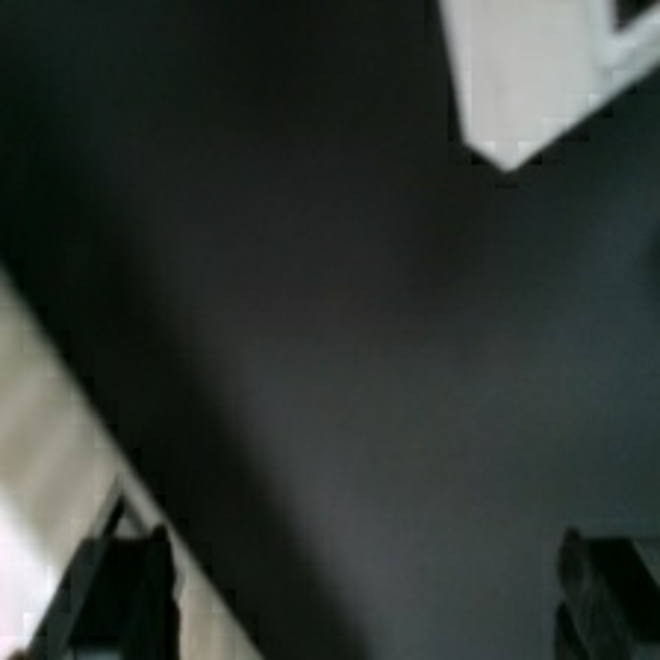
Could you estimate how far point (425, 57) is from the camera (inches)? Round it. 5 in
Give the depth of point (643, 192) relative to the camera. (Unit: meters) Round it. 0.12 m
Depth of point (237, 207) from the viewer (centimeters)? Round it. 12 cm
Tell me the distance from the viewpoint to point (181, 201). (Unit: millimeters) 122 mm
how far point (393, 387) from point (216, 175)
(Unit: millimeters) 57 mm
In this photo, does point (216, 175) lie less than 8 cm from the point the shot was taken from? no
